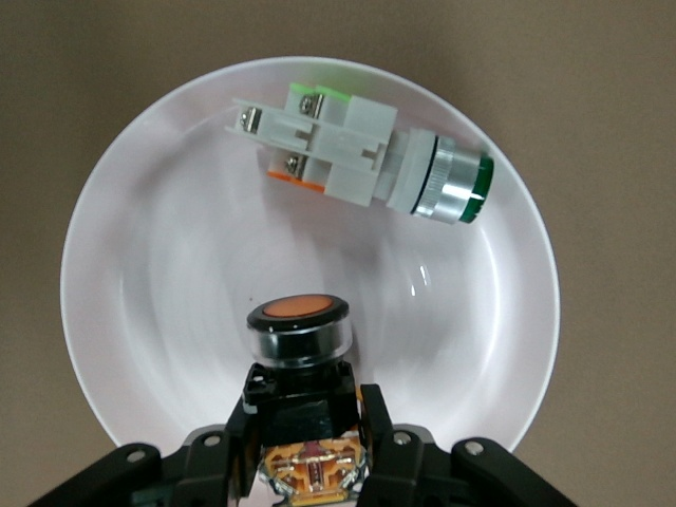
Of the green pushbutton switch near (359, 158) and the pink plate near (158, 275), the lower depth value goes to the green pushbutton switch.
